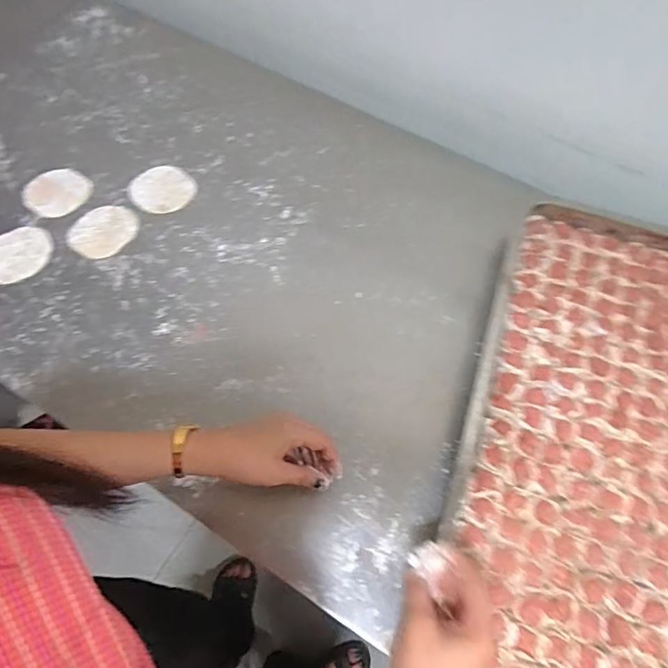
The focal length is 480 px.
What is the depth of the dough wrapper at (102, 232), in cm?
65.6
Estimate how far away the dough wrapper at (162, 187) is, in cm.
68.1
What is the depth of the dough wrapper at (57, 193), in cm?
68.8
